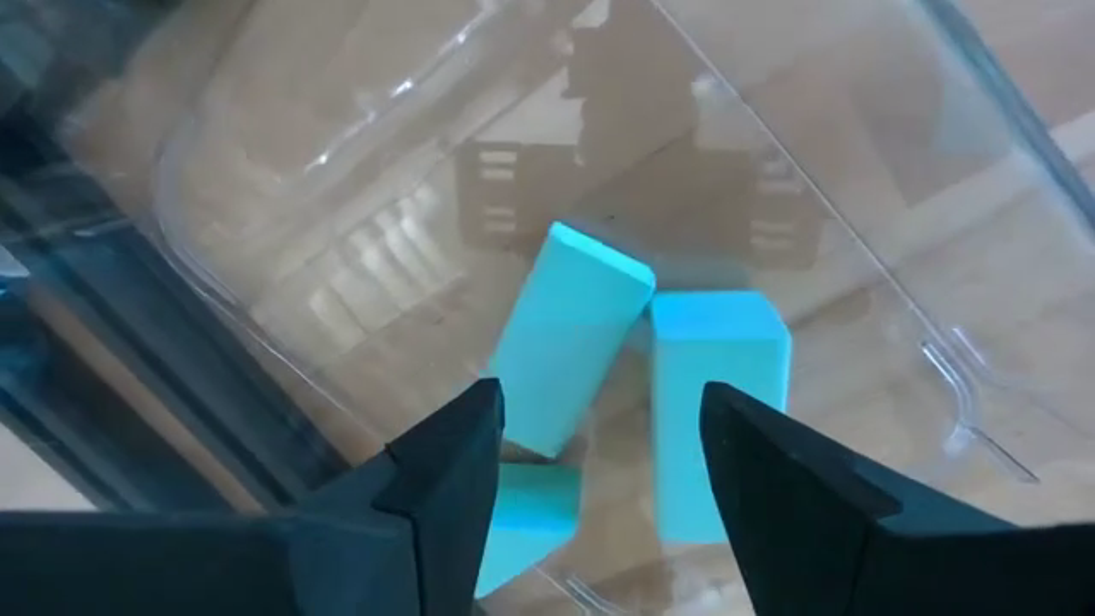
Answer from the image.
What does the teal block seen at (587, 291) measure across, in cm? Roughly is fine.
approx. 3 centimetres
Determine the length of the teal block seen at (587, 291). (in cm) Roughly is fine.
approx. 6 centimetres
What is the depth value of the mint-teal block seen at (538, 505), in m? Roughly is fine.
approx. 0.16 metres
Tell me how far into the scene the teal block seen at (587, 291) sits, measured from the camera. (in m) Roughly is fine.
approx. 0.14 metres
